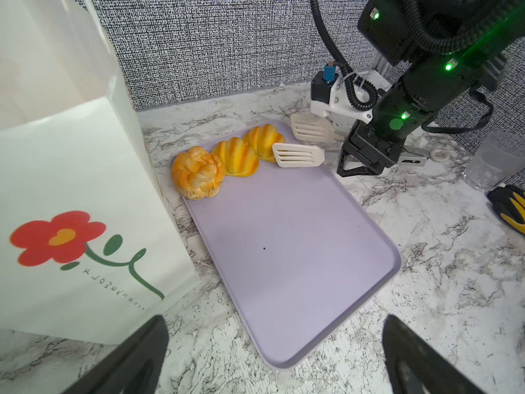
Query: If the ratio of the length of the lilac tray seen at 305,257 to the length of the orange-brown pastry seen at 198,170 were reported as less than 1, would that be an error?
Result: Yes
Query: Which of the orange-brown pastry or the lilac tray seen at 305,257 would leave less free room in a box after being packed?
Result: The lilac tray
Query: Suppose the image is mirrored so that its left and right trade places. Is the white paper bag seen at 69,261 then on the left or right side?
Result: Right
